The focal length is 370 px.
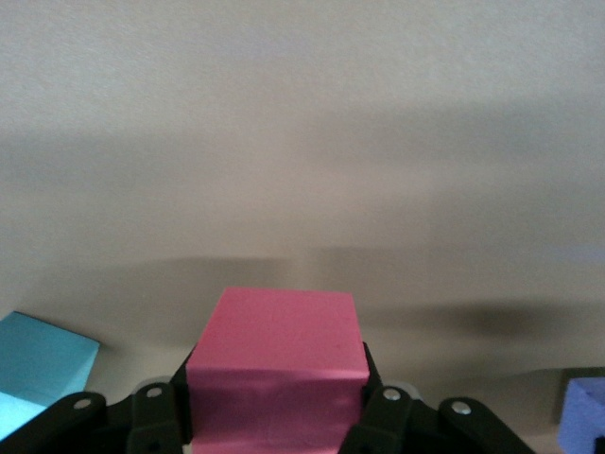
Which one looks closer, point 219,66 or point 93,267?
point 219,66

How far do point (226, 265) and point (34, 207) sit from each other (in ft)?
0.401

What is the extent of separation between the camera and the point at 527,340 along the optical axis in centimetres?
27.1

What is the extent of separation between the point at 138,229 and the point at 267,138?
101 millimetres

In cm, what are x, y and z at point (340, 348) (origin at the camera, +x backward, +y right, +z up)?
(-13.2, 1.3, -4.2)

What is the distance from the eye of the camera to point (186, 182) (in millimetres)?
222

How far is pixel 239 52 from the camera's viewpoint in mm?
199

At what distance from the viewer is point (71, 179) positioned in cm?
21.9

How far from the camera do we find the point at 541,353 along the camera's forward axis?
0.276 meters

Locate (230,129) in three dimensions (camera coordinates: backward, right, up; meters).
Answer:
(-0.213, -0.044, 0.059)

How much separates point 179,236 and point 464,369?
231 millimetres

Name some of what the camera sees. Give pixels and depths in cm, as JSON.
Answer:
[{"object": "red block", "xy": [276, 363], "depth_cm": 12.1}]

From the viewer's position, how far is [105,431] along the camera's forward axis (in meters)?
0.102

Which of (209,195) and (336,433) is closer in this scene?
(336,433)

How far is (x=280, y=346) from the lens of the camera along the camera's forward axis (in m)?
0.130

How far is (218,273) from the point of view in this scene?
0.244 meters

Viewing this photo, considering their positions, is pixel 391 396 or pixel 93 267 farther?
pixel 93 267

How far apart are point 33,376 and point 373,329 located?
0.218 meters
